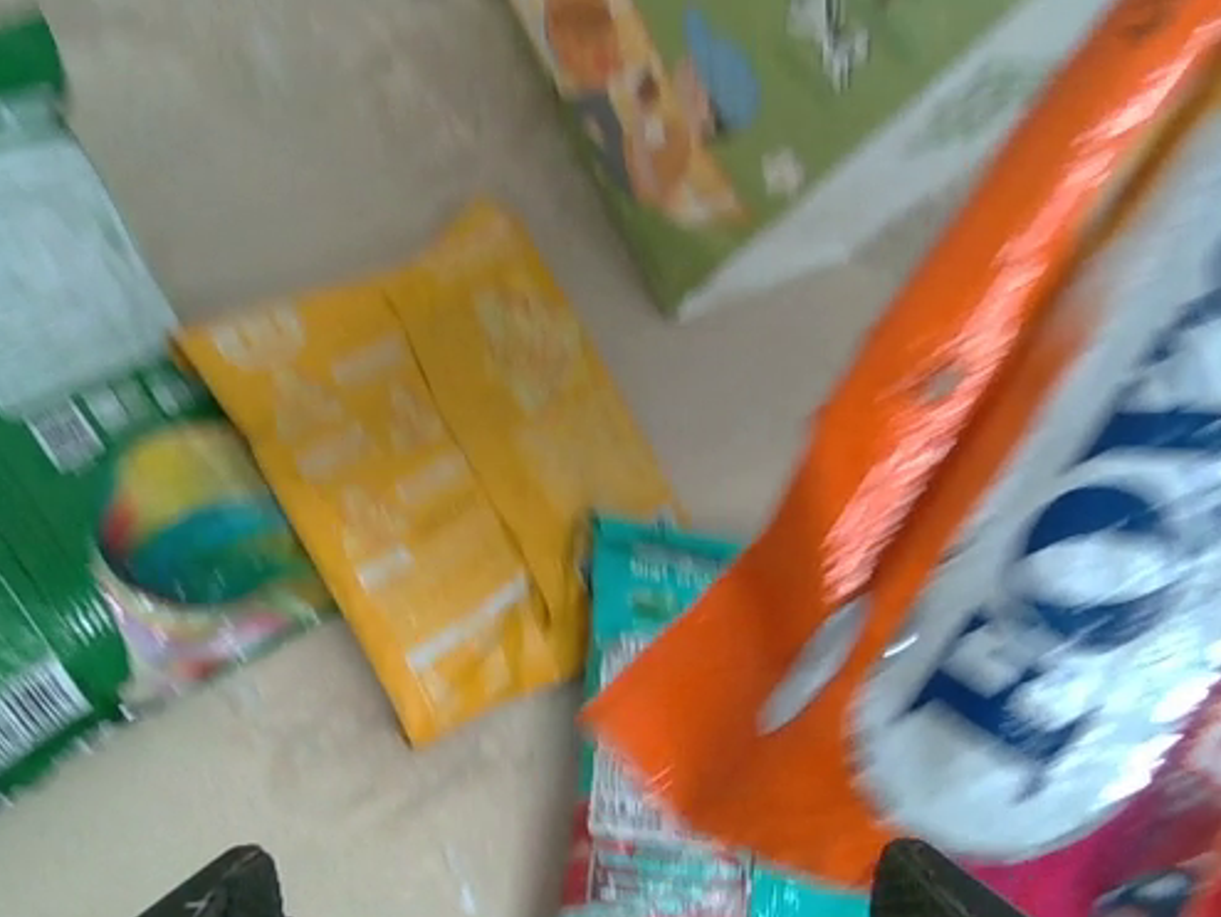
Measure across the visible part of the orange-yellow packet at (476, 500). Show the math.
Real size ~ 13.4 cm
Endpoints: (351, 288), (577, 671)
Size in pixels = sqrt((577 - 351)**2 + (671 - 288)**2) = 445 px
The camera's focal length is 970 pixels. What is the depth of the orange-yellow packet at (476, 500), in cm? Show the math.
Depth = focal length * real size / size in pixels = 970 * 13.4 / 445 = 29.2 cm
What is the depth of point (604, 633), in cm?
29.6
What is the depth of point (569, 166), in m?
0.365
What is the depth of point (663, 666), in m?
0.141
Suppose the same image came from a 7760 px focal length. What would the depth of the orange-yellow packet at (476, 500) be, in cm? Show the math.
Depth = focal length * real size / size in pixels = 7760 * 13.4 / 445 = 233.7 cm
